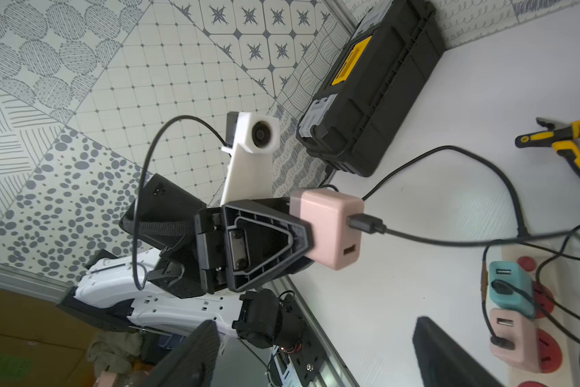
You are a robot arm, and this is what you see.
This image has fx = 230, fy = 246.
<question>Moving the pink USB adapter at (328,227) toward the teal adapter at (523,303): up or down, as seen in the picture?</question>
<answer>Down</answer>
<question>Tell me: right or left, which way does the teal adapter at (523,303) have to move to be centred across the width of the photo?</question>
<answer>Left</answer>
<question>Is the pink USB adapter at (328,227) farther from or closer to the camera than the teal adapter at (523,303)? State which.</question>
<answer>Closer</answer>
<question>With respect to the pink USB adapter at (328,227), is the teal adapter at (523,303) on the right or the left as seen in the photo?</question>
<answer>Right</answer>
